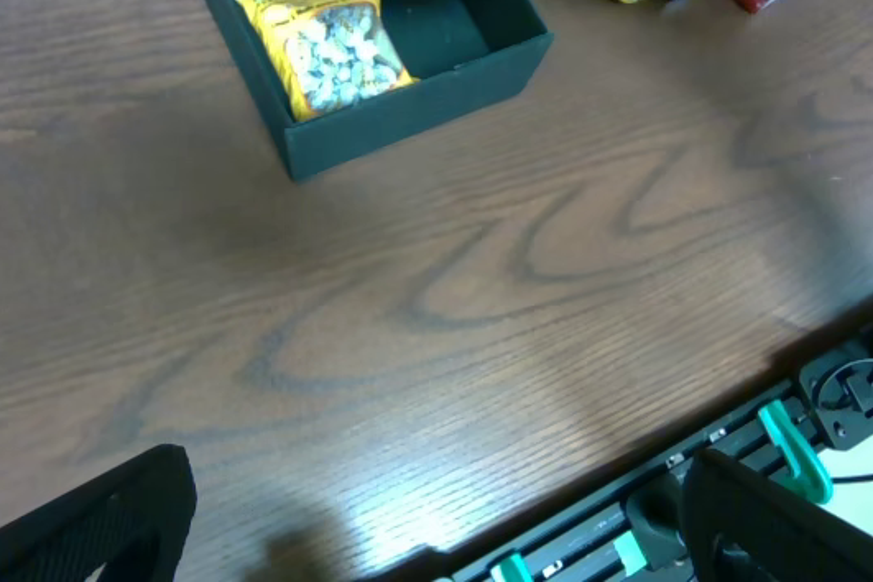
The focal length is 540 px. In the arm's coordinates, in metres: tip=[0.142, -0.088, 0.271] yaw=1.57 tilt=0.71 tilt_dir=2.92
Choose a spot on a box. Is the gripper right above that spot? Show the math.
Box: at (415, 112)
Going straight down, the gripper lands at: (353, 430)
Offset right in the picture ≈ 0.032 m
Offset up in the picture ≈ 0.222 m
Picture right, in the arm's axes = (cos(yaw), sin(yaw)) = (cos(1.57), sin(1.57)) = (0.001, 1.000)
Picture up, in the arm's axes = (-sin(yaw), cos(yaw)) = (-1.000, 0.001)
Move = offset right * picture right + offset up * picture up = 0.032 * (0.001, 1.000) + 0.222 * (-1.000, 0.001) = (-0.222, 0.032) m
Goal = tip + move = (0.142, -0.088) + (-0.222, 0.032) = (-0.080, -0.056) m
Distance to move = sqrt((-0.222)^2 + 0.032^2) = 0.224 m
Lined up (within 0.02 m)? 0.224 >= 0.02, so no
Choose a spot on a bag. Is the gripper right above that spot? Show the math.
Bag: at (321, 50)
Going straight down, the gripper lands at: (353, 430)
Offset right in the picture ≈ -0.037 m
Offset up in the picture ≈ 0.268 m
Picture right, in the arm's axes = (cos(yaw), sin(yaw)) = (cos(1.57), sin(1.57)) = (0.001, 1.000)
Picture up, in the arm's axes = (-sin(yaw), cos(yaw)) = (-1.000, 0.001)
Move = offset right * picture right + offset up * picture up = -0.037 * (0.001, 1.000) + 0.268 * (-1.000, 0.001) = (-0.268, -0.037) m
Goal = tip + move = (0.142, -0.088) + (-0.268, -0.037) = (-0.126, -0.125) m
Distance to move = sqrt((-0.268)^2 + (-0.037)^2) = 0.271 m
Lined up (within 0.02 m)? 0.271 >= 0.02, so no
